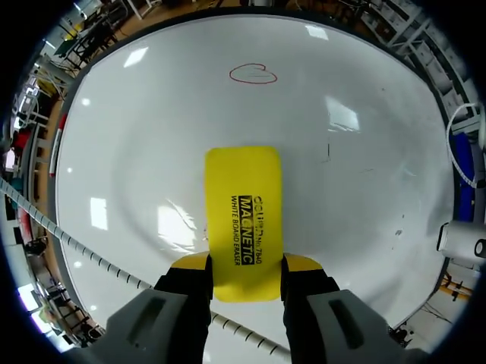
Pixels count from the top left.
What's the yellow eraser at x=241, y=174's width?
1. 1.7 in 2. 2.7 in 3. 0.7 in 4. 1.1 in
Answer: 1
